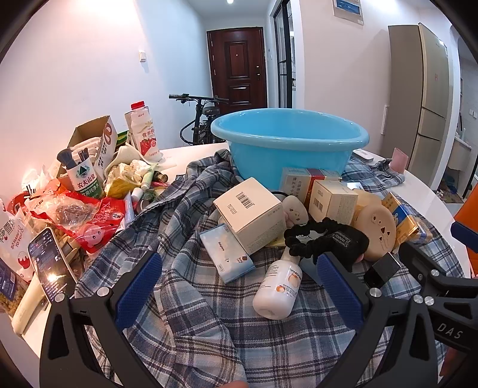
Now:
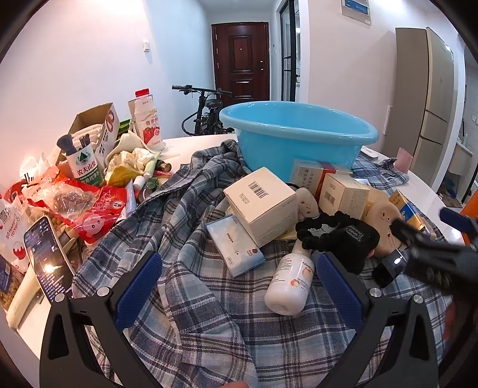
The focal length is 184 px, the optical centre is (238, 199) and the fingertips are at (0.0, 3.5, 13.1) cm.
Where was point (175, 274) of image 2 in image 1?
[169, 281]
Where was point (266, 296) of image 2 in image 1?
[254, 301]
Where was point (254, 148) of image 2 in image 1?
[245, 158]
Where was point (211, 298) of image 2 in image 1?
[202, 303]
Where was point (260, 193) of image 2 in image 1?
[247, 204]
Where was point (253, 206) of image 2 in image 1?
[240, 216]
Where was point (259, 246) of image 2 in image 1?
[249, 254]
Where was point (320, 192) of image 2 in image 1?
[309, 199]
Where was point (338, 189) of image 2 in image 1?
[326, 195]
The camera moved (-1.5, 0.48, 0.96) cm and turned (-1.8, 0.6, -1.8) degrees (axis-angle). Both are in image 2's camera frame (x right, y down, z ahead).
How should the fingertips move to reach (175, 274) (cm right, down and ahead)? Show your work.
In image 1: (169, 281)
Lens distortion: too large to triangulate
Depth ≈ 16.0 cm
Right of the camera ≈ -6.0 cm
Down from the camera ≈ 7.3 cm
From the fingertips = (right, down, depth) − fingertips = (-6.0, 7.3, 16.0) − (0.0, 3.5, 13.1) = (-6.0, 3.8, 2.9) cm
Would closing now pinch that exact spot? no
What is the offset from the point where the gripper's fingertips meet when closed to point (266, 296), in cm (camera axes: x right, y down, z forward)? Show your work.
In image 1: (254, 301)
Lens distortion: too large to triangulate
Depth ≈ 14.7 cm
Right of the camera ≈ 2.5 cm
Down from the camera ≈ 8.7 cm
From the fingertips = (right, down, depth) − fingertips = (2.5, 8.7, 14.7) − (0.0, 3.5, 13.1) = (2.5, 5.2, 1.6) cm
Would closing now pinch that exact spot? no
